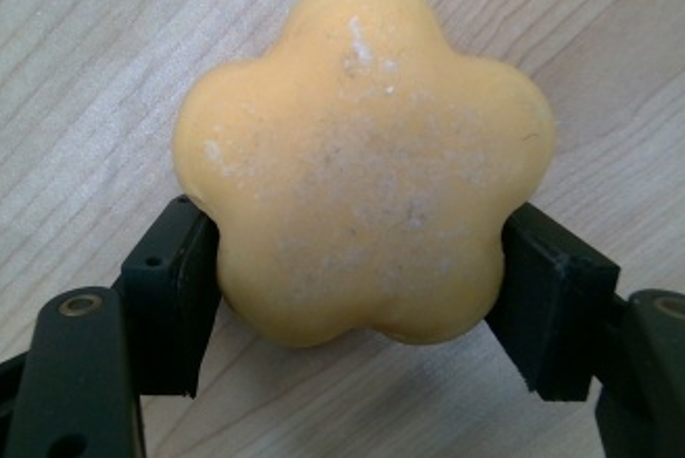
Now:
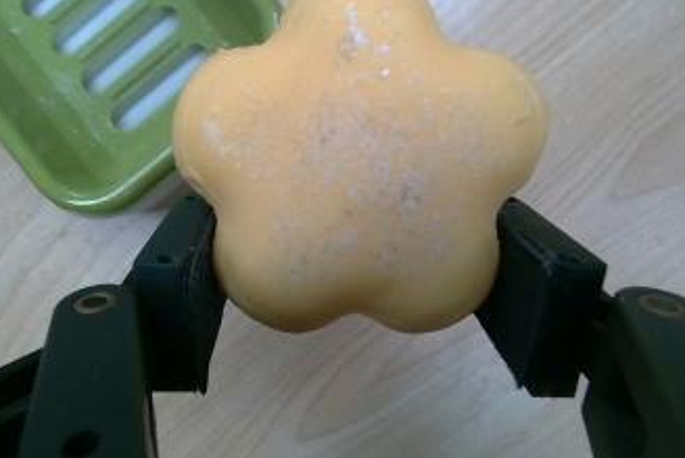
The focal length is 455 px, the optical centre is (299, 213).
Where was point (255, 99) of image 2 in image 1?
moved
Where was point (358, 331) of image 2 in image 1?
hidden
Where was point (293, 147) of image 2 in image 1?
moved
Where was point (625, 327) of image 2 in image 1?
on the gripper
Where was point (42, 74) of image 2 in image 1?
out of view
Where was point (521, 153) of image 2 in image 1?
moved
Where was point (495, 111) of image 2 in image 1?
moved
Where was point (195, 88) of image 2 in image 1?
moved
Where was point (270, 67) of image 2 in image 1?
moved
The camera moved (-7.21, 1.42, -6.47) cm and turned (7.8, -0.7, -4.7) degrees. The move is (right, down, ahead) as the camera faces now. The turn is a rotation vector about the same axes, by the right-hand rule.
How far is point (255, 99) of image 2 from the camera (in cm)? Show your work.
In image 1: it moved, so can't triangulate
Estimated depth ≈ 7.3 cm
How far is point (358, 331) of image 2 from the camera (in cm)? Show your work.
In image 1: hidden, so can't triangulate
Estimated depth ≈ 17.2 cm
